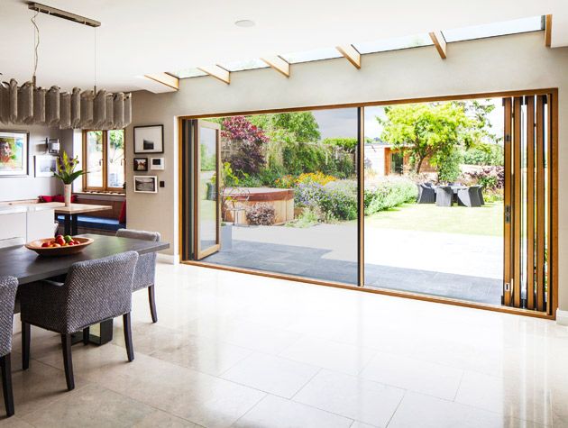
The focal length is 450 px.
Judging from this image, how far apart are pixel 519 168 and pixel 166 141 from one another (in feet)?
14.6

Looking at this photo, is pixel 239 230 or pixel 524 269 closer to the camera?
pixel 524 269

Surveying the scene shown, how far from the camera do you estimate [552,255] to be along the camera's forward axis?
4.07 metres

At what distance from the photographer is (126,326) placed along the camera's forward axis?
3.12 m

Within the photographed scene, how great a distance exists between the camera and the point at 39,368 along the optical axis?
3.00 m

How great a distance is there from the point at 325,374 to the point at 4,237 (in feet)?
12.9

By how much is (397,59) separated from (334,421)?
357cm

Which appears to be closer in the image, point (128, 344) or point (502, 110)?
point (128, 344)

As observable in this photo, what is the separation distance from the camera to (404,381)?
9.42 feet

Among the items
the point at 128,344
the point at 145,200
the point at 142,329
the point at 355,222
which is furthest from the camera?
the point at 145,200

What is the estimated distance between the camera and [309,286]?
5242 millimetres

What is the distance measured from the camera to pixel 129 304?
122 inches

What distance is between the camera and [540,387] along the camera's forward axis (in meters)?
2.80

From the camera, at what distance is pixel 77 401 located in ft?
8.47

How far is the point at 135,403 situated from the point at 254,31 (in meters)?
2.95

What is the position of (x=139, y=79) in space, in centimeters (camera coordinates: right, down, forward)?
(-184, -171, 568)

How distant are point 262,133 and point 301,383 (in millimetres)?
4247

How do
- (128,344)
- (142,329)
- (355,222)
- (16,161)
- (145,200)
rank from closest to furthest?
(128,344)
(142,329)
(355,222)
(145,200)
(16,161)

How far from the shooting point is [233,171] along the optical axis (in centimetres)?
689

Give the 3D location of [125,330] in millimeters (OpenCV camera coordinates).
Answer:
(-1104, 811, 3105)

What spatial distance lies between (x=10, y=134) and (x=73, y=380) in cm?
674

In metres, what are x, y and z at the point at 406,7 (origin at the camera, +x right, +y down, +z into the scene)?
(0.89, -1.50, 3.23)

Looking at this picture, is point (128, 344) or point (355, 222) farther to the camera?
point (355, 222)
